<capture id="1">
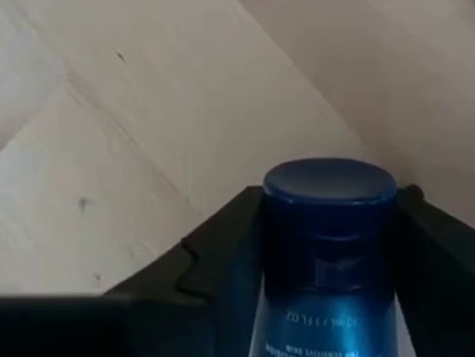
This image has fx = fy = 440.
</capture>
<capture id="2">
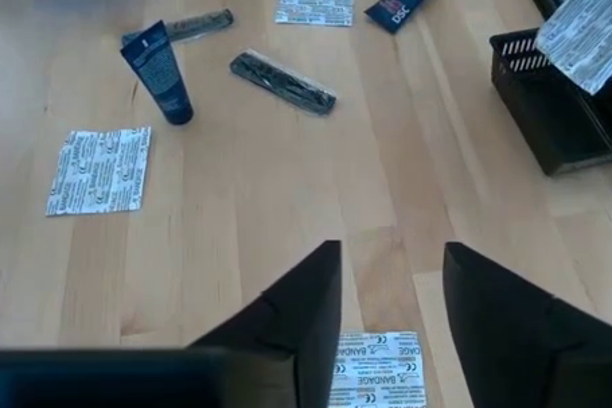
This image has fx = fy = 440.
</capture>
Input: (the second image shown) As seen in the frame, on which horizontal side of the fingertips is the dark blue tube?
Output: left
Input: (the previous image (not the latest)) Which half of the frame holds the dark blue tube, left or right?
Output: right
